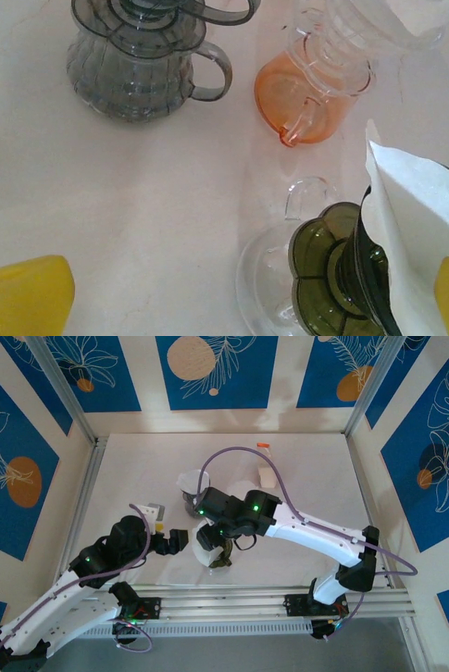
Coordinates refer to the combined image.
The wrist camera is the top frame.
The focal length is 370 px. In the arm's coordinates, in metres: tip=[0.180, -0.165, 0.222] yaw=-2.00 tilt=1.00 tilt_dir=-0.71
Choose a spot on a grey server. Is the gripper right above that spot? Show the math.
Grey server: pixel (129, 88)
Going straight down, the gripper lands at: (142, 314)
Offset right in the picture ≈ -0.037 m
Offset up in the picture ≈ 0.159 m
Picture right, in the arm's axes = (cos(yaw), sin(yaw)) = (cos(-2.00), sin(-2.00)) = (-0.416, -0.909)
Picture up, in the arm's axes = (-sin(yaw), cos(yaw)) = (0.909, -0.416)
Move = offset right × picture right + offset up × picture up = -0.037 × (-0.416, -0.909) + 0.159 × (0.909, -0.416) = (0.160, -0.033) m
Target = tip + move = (0.180, -0.165) + (0.160, -0.033) = (0.340, -0.198) m
Length of the move = √(0.160² + (-0.033)²) = 0.163 m
Lined up (within 0.02 m)? 0.163 ≥ 0.02, so no
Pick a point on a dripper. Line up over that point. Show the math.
Dripper: pixel (340, 279)
Going straight down, the gripper lands at: (142, 314)
Offset right in the picture ≈ 0.098 m
Offset up in the picture ≈ 0.016 m
Picture right, in the arm's axes = (cos(yaw), sin(yaw)) = (cos(-2.00), sin(-2.00)) = (-0.416, -0.909)
Picture up, in the arm's axes = (-sin(yaw), cos(yaw)) = (0.909, -0.416)
Move = offset right × picture right + offset up × picture up = 0.098 × (-0.416, -0.909) + 0.016 × (0.909, -0.416) = (-0.026, -0.096) m
Target = tip + move = (0.180, -0.165) + (-0.026, -0.096) = (0.154, -0.261) m
Length of the move = √((-0.026)² + (-0.096)²) = 0.099 m
Lined up before the move (within 0.02 m)? 0.099 ≥ 0.02, so no
